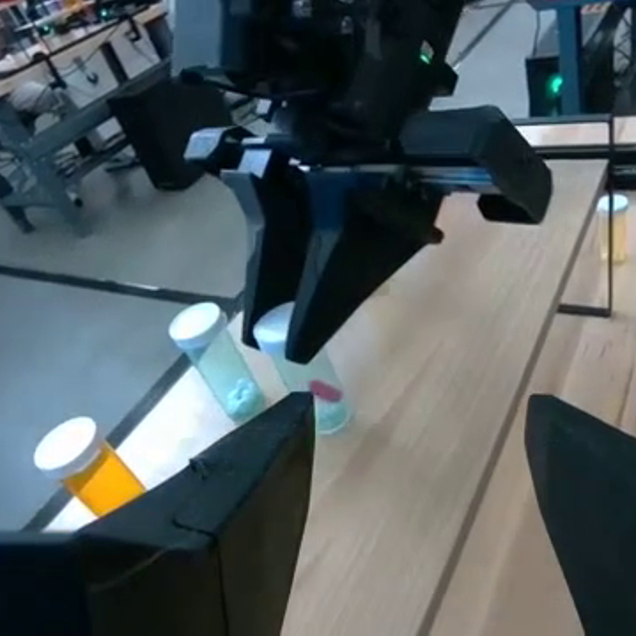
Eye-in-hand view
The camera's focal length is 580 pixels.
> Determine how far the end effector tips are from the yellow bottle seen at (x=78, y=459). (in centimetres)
17.9
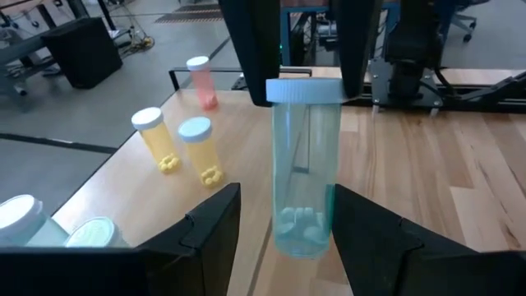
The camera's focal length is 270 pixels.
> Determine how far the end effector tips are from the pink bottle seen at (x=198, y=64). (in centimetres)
25.1
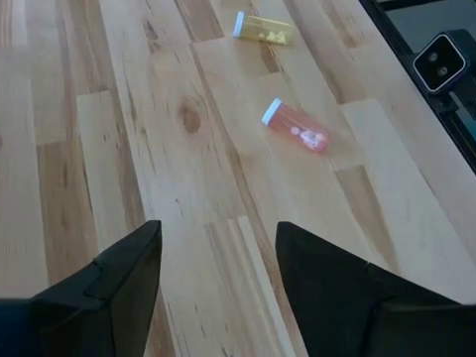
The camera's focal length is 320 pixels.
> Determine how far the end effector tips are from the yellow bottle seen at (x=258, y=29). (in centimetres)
33.2
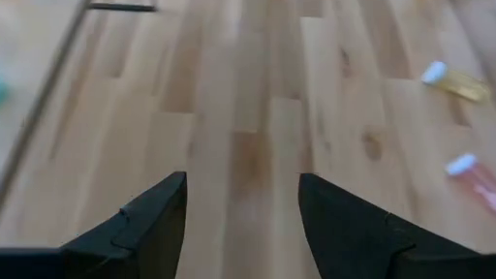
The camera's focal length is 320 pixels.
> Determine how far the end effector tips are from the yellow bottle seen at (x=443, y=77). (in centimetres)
38.8
